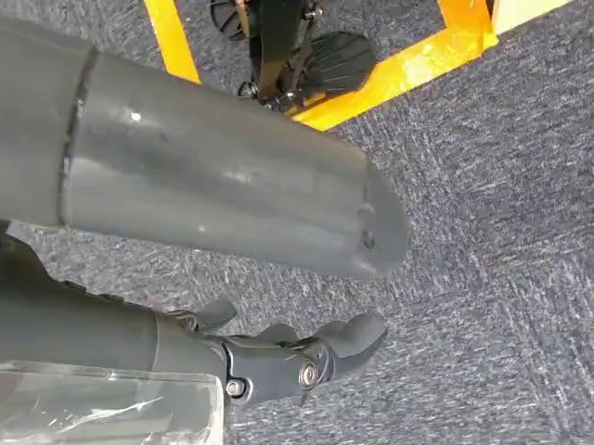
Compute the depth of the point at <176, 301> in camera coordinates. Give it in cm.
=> 75.3cm
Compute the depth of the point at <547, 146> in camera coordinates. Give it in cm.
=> 54.0cm
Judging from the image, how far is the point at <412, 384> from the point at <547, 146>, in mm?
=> 383mm
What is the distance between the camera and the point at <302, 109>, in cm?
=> 64.6cm
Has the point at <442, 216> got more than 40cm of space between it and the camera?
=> Yes
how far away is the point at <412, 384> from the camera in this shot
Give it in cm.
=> 60.4cm
